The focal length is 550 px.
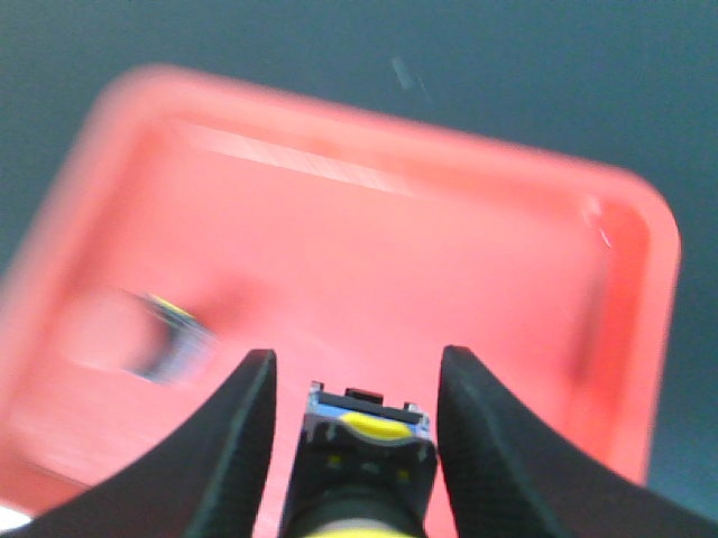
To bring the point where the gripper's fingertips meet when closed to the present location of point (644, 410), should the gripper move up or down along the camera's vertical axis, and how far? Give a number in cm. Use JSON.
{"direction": "down", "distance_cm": 4.6}

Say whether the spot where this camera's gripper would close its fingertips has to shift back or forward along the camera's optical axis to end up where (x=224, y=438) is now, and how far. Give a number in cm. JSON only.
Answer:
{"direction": "back", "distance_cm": 4.0}

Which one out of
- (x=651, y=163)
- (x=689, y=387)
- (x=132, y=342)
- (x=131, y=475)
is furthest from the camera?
(x=651, y=163)

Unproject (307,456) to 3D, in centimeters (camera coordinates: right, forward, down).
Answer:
(-1.1, 11.3, 4.2)

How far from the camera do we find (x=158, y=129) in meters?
0.35

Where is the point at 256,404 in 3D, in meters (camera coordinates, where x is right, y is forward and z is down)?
(-0.018, 0.094, 0.026)

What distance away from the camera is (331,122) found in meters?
0.32

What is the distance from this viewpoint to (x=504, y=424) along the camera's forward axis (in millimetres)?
86

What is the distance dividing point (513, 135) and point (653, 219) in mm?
94

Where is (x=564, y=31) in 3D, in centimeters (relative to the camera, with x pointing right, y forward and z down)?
(13.3, 36.3, -14.2)

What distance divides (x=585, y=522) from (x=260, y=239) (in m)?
0.28

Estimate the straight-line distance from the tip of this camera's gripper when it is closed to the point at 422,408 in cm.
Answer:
18.9

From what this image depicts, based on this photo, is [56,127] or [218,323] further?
[56,127]

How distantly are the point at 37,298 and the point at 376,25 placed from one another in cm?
26.6

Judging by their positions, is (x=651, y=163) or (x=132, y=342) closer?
(x=132, y=342)

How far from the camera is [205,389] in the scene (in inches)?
12.09

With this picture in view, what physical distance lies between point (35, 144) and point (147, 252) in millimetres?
112

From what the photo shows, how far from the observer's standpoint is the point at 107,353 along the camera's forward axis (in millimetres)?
241

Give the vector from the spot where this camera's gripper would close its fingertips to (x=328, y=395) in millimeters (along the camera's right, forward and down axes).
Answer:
(-7, -4, 0)

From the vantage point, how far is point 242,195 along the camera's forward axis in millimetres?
339

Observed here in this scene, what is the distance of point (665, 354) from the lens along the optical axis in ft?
0.99

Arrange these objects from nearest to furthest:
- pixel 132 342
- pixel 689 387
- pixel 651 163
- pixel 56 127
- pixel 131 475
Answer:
pixel 131 475 < pixel 132 342 < pixel 689 387 < pixel 651 163 < pixel 56 127

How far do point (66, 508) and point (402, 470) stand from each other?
68 millimetres

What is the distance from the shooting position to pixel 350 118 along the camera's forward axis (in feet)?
1.05

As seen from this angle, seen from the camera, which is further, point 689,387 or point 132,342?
point 689,387

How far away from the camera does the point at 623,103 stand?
13.57 inches

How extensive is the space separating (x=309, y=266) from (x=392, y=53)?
0.501 feet
